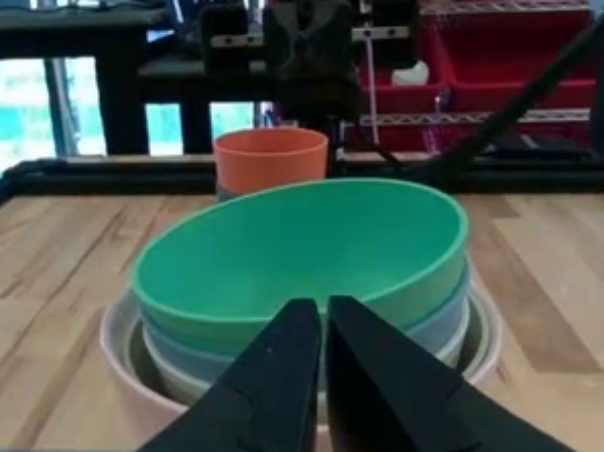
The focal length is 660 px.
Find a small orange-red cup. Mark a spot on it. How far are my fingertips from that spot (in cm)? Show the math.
Where the fingertips would meet: at (315, 336), depth ~ 11.0 cm
Small orange-red cup: at (291, 155), depth ~ 42.1 cm
Ahead = object depth - fingertip depth = 42.1 - 11.0 = 31.1 cm
Right of the fingertips ~ 1.4 cm
Down from the fingertips ~ -6.1 cm
Total distance = sqrt(ahead**2 + right**2 + down**2) = sqrt(31.1**2 + 1.4**2 + (-6.1)**2) = 31.7 cm
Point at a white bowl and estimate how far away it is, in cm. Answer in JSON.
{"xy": [155, 410], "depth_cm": 24.8}
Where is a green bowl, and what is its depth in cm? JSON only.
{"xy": [358, 237], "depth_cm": 35.2}
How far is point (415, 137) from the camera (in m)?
2.067
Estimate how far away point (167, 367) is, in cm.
26.0
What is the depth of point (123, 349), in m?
0.294
